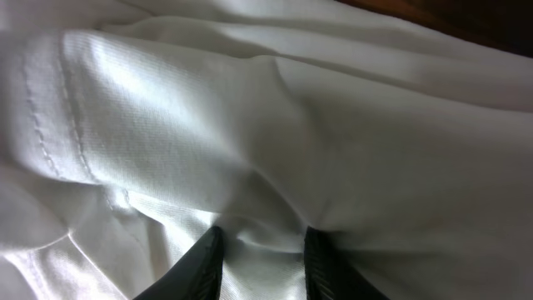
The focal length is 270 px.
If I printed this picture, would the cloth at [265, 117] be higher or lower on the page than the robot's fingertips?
Higher.
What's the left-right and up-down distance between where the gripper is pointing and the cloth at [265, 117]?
Right: 0.1 centimetres, then up: 4.4 centimetres.
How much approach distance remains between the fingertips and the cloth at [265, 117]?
Approx. 1.1 centimetres.
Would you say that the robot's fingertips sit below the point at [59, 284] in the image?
No.
